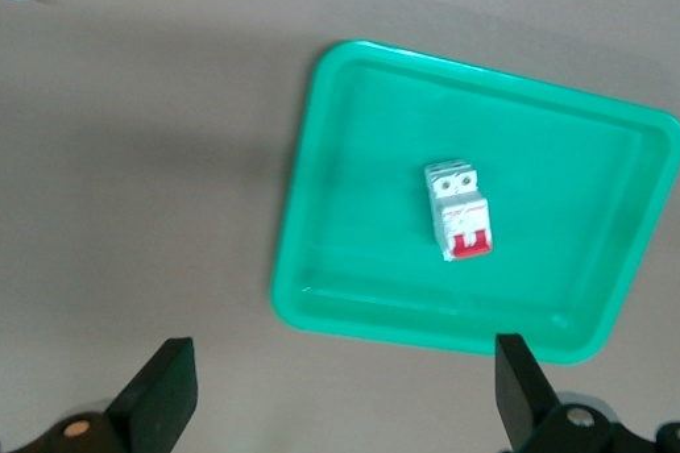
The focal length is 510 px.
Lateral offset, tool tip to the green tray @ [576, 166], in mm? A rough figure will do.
197 mm right.
